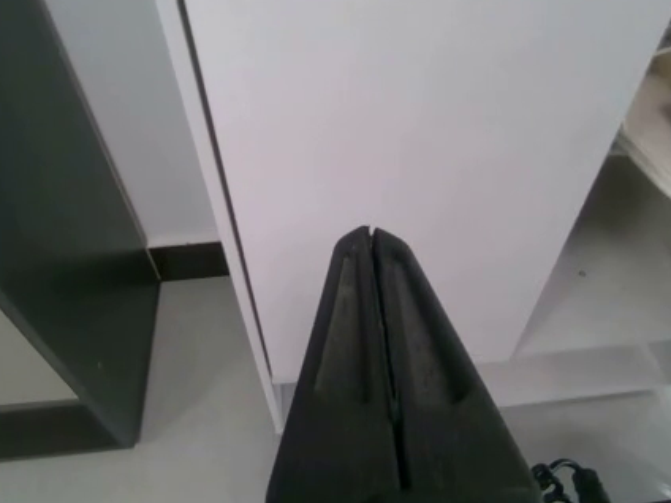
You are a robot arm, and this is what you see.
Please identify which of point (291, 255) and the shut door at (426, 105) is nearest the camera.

The shut door at (426, 105).

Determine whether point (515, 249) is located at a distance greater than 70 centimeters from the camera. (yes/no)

No.

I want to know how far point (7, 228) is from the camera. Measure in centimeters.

38.4 centimeters.

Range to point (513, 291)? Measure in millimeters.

433 millimeters.

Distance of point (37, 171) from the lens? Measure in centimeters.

43.8 centimeters.

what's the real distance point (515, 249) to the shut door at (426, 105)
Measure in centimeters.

15.3 centimeters.

